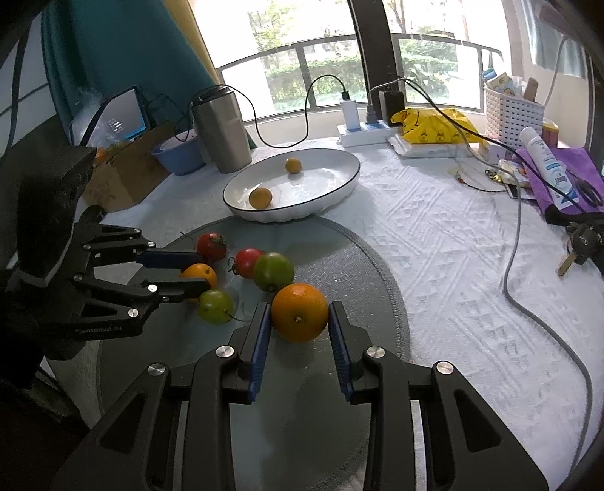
Input: At what distance from the camera does the surface at (489, 169) appear?
A. 23.9 cm
B. 42.2 cm
Output: A
Input: In three-dimensional space, how far apart are the surface at (321, 439) and the surface at (121, 147)?
A. 60.3 cm
B. 119.5 cm
C. 30.4 cm
D. 237.0 cm
Output: A
Input: State how much farther from the camera the surface at (247, 417) is than the surface at (416, 380).
A. 2.6 cm
B. 10.6 cm
C. 5.2 cm
Output: C
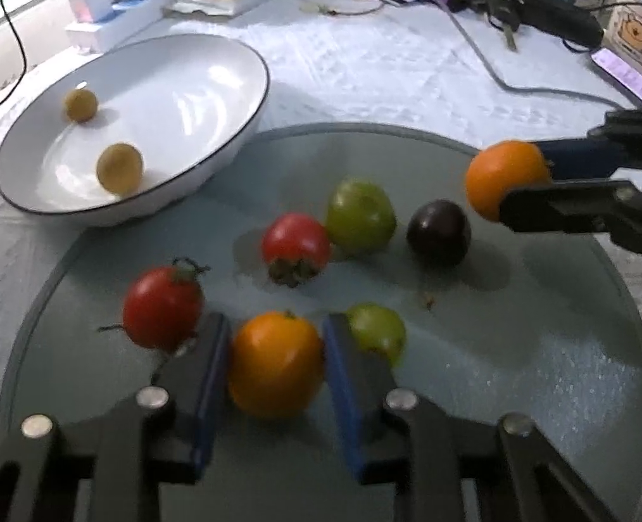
Input: At what distance from the camera does the surface at (223, 149) appear?
A. 16.3 cm
B. 9.1 cm
Output: A
Input: In three-dimensional space, how far apart are the surface at (396, 234) and the surface at (318, 99)?
A. 11.6 cm
B. 5.8 cm
Output: A
Input: State how much farther from the camera the surface at (258, 12) is than the surface at (218, 135).
A. 6.5 cm
B. 3.7 cm
C. 11.2 cm
Output: C
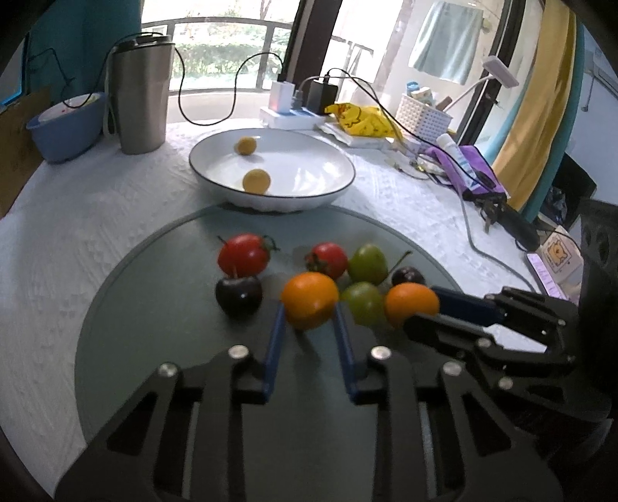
Input: At what distance from the camera does the surface at (441, 192) appear?
A. 34.5 cm
B. 17.3 cm
Output: A
Input: In three-dimensional space, how far apart are the surface at (301, 114) and the surface at (313, 384)?
A. 13.1 cm
B. 23.5 cm
C. 42.2 cm
D. 75.8 cm
Output: C
Input: State how much farther from the camera the surface at (334, 247) is than the surface at (418, 394).
A. 10.0 cm
B. 19.5 cm
Output: A
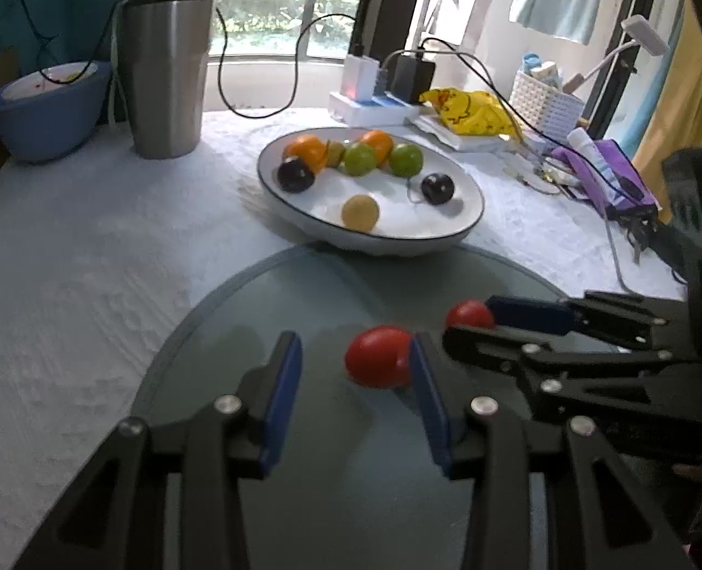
Input: At what distance from the camera does the surface at (302, 217) appear?
A. 35.6 cm
B. 19.0 cm
Output: B
Input: In three-dimensional space, how far apart are the surface at (120, 330) and the surface at (91, 329)?
Output: 1.9 cm
Input: State how much farther from the camera the surface at (568, 44) is than the surface at (521, 105).
A. 57.8 cm
B. 16.1 cm
C. 30.5 cm
Output: A
